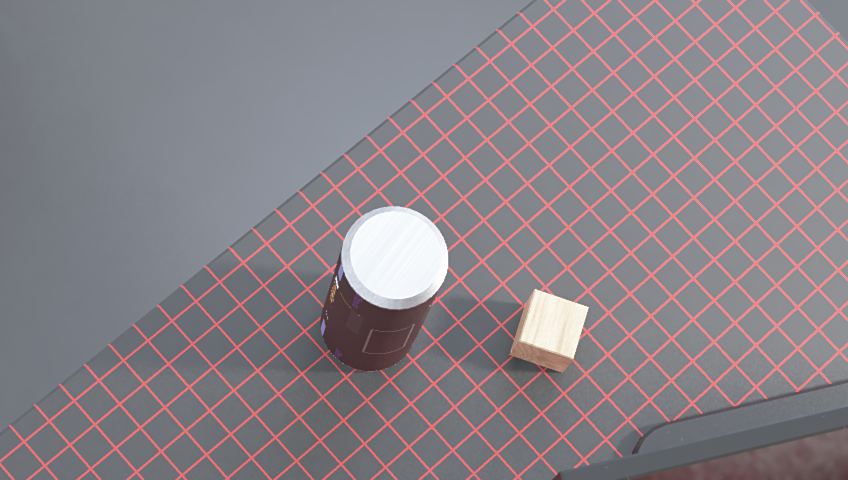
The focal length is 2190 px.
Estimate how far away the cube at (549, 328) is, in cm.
125.1
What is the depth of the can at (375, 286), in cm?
109.5
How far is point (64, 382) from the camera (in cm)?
117.3
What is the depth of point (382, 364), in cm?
117.9
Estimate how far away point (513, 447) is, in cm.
119.3
